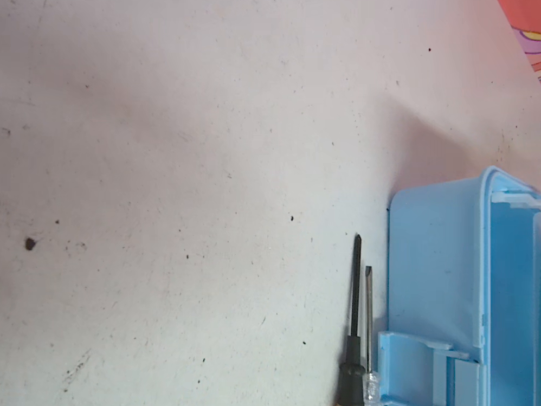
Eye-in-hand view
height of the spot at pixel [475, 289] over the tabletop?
~0.068 m

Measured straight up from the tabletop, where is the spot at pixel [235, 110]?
~0.000 m

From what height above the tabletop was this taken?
~0.156 m

